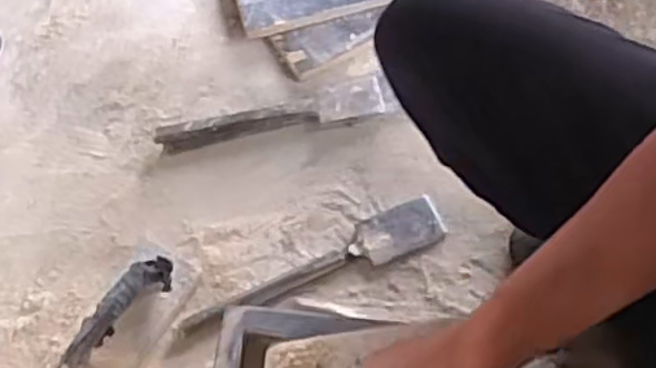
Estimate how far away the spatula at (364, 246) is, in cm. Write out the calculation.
Opposite edges: (181, 322), (441, 218)
True size ≈ 31.2 cm
Size in pixels = √((441 - 181)² + (322 - 218)²) = 280 px
Focal length ≈ 760 px
Distance = focal length · true size / size in pixels = 760 · 31.2 / 280 = 84.7 cm
